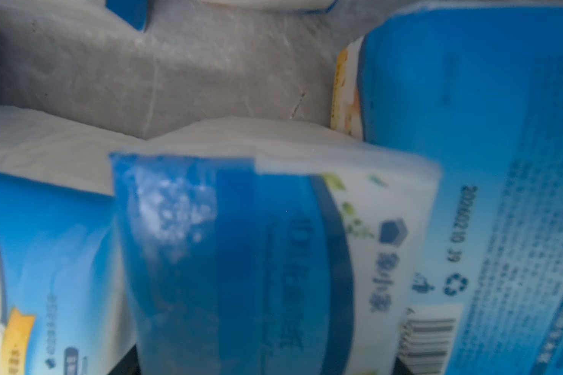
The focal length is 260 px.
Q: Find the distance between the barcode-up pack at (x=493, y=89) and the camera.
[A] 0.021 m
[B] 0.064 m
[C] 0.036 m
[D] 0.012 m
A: [B] 0.064 m
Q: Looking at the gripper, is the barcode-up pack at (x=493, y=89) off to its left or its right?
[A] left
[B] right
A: [B] right
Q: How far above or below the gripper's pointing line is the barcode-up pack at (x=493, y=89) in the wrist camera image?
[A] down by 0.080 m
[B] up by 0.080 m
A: [B] up by 0.080 m
